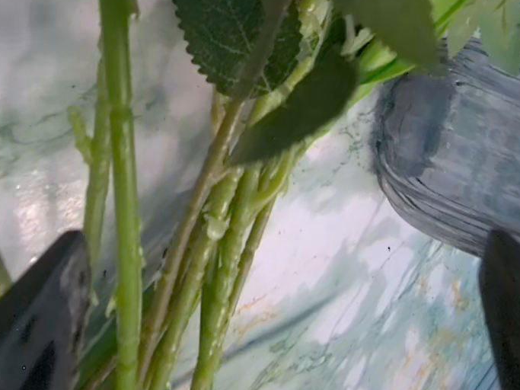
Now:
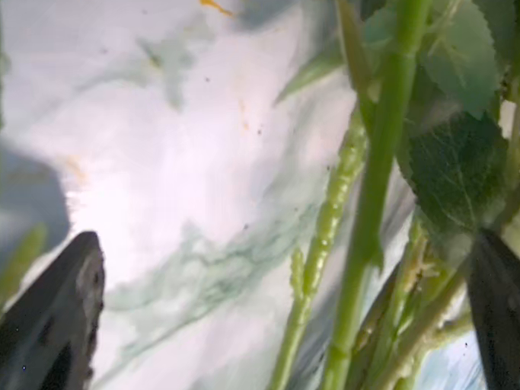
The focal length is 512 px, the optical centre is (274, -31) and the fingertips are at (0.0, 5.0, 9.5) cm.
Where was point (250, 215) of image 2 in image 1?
out of view
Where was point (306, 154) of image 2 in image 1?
[72, 24]
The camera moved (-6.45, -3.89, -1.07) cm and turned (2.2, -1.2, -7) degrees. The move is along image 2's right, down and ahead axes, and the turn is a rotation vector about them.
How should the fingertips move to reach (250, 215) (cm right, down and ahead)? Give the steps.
In image 1: out of view, so can't triangulate
Depth by eye ≈ 14.0 cm
Right of the camera ≈ -0.7 cm
Down from the camera ≈ 6.3 cm
From the fingertips = (right, down, depth) - fingertips = (-0.7, 6.3, 14.0) - (0.0, 5.0, 9.5) = (-0.7, 1.3, 4.5) cm
Would closing now pinch that exact spot? no
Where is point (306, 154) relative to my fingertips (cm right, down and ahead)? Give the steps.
In image 1: (72, 24)
Lens distortion: small
With the camera's turn undone = (72, 24) rotated by (-2.2, 1.2, 7) degrees = (77, 19)
Shift in x = 77 - 306 = -229 px
Pixels from centre = 77 - 274 = -197 px
Depth = (focal length × move right - pixels from centre × move ahead) / shift = (512 × (-6.45) - (-197) × (-1.07)) / (-229) = (-3302.4 - 210.79) / (-229) = -3513.19 / (-229) = 15.3 cm
Right of the camera ≈ 1.0 cm
Down from the camera ≈ 5.2 cm
From the fingertips = (right, down, depth) - fingertips = (1.0, 5.2, 15.3) - (0.0, 5.0, 9.5) = (1.0, 0.2, 5.8) cm
Would closing now pinch that exact spot? no
